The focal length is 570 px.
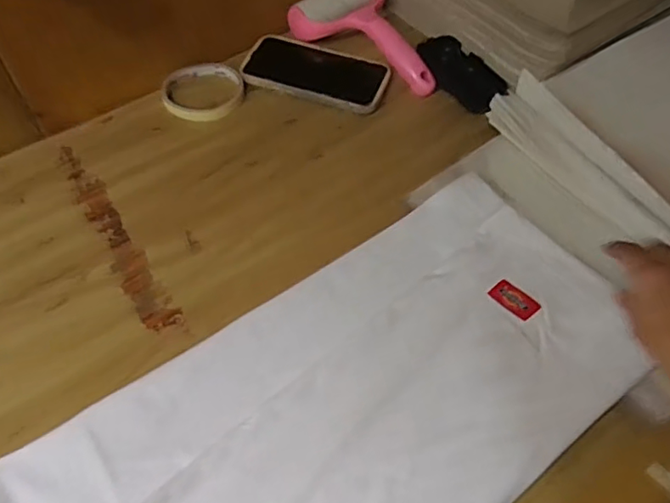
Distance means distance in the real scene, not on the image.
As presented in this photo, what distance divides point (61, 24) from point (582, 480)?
589 mm

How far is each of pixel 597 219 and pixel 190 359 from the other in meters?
0.37

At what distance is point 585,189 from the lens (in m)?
0.52

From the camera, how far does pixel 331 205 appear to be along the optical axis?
54.8 cm

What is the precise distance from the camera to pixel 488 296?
1.580 feet

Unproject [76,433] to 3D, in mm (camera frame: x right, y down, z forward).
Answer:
(-187, 132, 412)

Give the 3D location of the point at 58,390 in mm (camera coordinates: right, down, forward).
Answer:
(-217, 109, 446)

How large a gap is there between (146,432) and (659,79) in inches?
24.66

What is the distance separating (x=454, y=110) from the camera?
0.61m

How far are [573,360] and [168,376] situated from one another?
315 millimetres

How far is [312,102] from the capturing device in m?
0.62

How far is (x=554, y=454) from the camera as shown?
40.4 centimetres

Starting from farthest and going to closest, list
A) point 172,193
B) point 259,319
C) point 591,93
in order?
point 591,93 > point 172,193 > point 259,319

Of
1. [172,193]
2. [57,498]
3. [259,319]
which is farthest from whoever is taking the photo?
[172,193]

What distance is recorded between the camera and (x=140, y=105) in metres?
0.62

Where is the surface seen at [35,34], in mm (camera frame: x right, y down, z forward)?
(-276, -200, 524)

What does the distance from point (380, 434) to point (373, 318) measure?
0.309 ft

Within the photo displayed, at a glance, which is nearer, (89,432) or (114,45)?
(89,432)

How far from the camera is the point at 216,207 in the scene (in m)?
0.54

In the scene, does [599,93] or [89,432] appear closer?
[89,432]

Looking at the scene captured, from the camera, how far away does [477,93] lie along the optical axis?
62.4 centimetres

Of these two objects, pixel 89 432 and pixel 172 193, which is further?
pixel 172 193

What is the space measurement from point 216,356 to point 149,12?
0.37 meters
